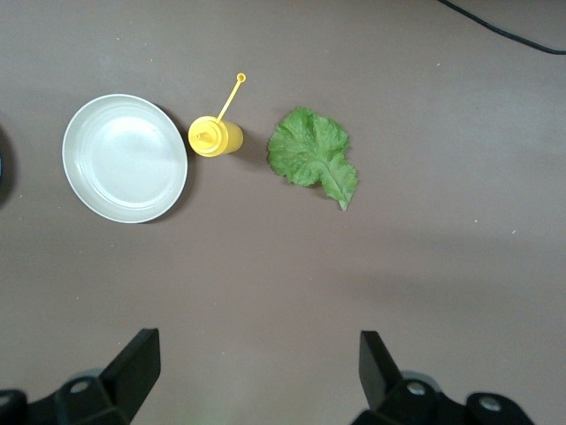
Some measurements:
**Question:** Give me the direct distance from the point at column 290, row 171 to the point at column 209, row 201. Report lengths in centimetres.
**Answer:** 14.3 centimeters

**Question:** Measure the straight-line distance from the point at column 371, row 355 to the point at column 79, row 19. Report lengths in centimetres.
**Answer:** 62.2 centimeters

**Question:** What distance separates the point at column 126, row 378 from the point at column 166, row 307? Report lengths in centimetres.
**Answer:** 52.0 centimeters

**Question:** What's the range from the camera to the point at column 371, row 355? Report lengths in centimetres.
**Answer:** 12.6 centimeters

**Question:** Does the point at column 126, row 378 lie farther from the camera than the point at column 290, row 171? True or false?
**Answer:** false

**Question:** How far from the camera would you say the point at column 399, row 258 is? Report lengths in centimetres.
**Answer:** 56.6 centimeters

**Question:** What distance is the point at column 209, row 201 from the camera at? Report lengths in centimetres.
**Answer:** 56.1 centimeters

